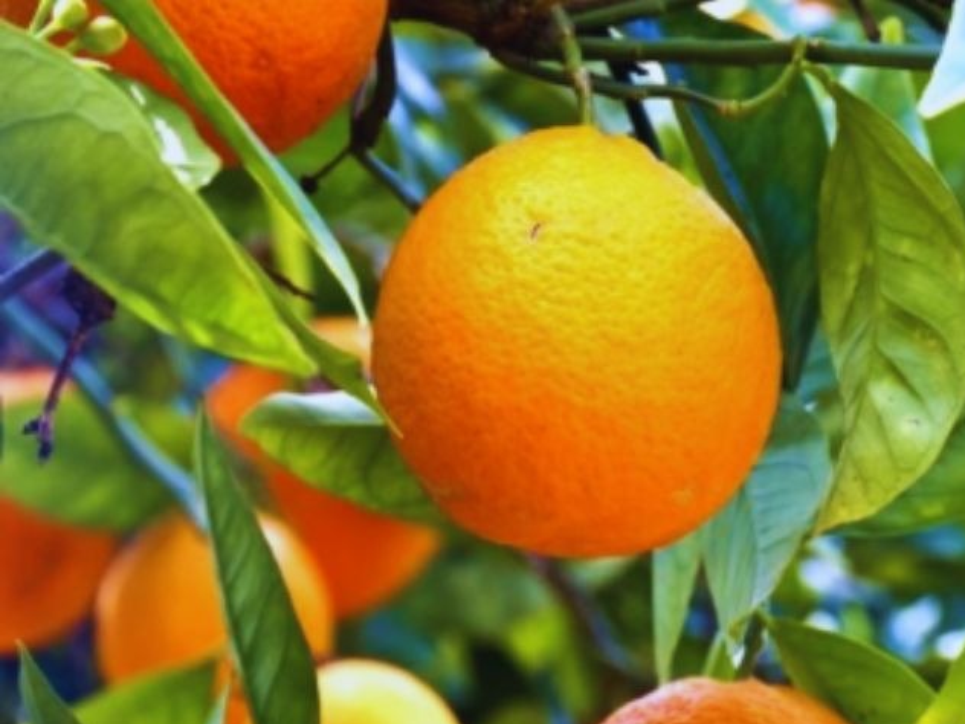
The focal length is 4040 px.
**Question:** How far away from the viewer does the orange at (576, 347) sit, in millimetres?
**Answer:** It's 705 millimetres away.

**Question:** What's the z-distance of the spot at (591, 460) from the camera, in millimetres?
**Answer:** Roughly 708 millimetres.

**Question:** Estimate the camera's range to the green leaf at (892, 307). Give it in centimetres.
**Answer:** The depth is 74.8 centimetres.

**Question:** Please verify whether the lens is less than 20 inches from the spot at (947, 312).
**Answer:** no

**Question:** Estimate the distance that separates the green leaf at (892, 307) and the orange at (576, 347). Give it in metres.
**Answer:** That's roughly 0.071 metres.

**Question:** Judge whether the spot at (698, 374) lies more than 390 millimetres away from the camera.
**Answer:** yes

